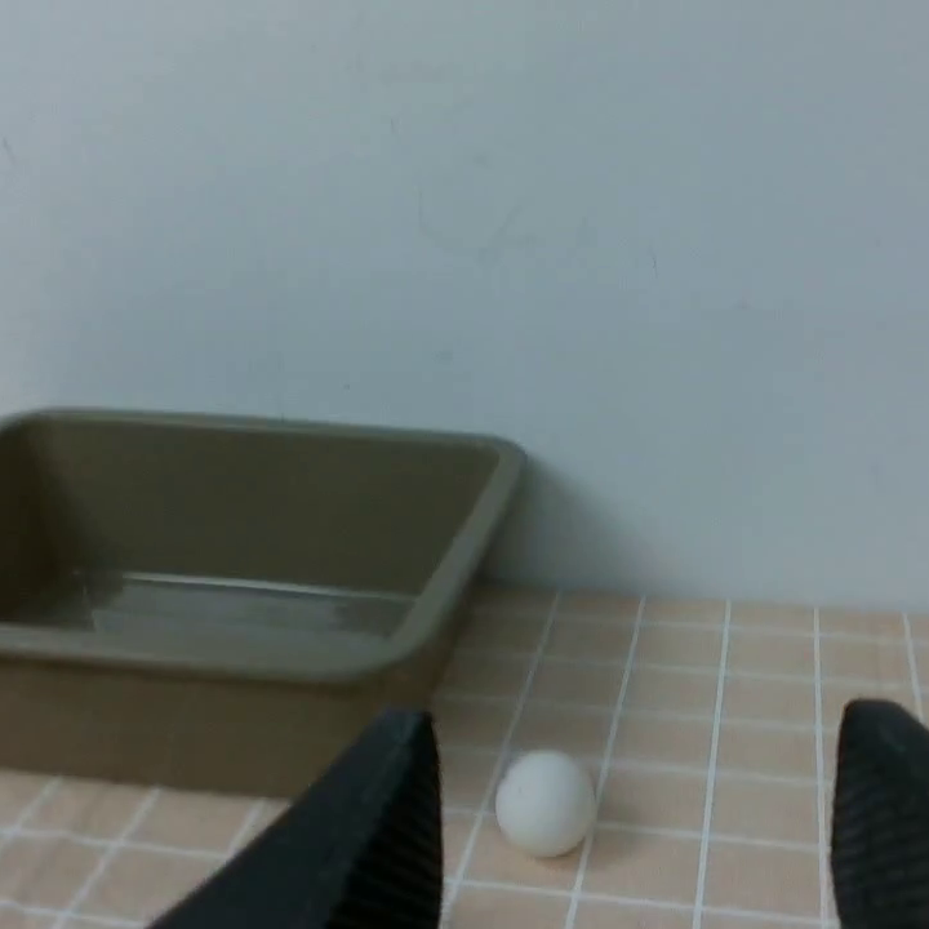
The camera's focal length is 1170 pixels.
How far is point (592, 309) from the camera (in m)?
0.599
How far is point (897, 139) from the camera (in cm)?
54.1
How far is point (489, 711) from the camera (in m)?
0.567
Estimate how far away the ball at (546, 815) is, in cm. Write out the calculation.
Actual size ≈ 4.1 cm
Edge pixels: (546, 751), (546, 857)
Apparent size = 857 − 751 = 106 px
Distance from the camera = focal length × actual size ÷ apparent size = 1170 × 4.1 ÷ 106 = 45.3 cm
